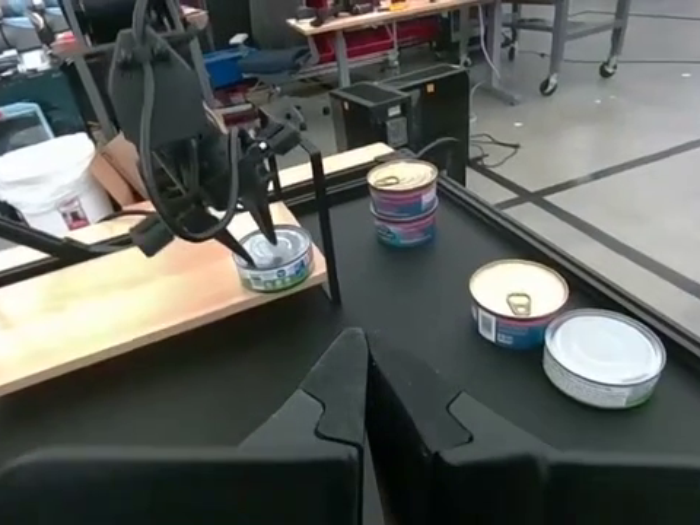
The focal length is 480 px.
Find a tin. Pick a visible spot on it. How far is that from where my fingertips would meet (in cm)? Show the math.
Where the fingertips would meet: at (368, 346), depth ≈ 10.9 cm
Tin: at (280, 263), depth ≈ 48.2 cm
Ahead = object depth - fingertip depth = 48.2 - 10.9 = 37.3 cm
Right of the fingertips ≈ -5.3 cm
Down from the fingertips ≈ -2.1 cm
Total distance = √(ahead² + right² + down²) = √(37.3² + (-5.3)² + (-2.1)²) = 37.7 cm
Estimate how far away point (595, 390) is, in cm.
35.7
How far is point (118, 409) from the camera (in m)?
0.45
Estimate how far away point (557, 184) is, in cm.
238.9
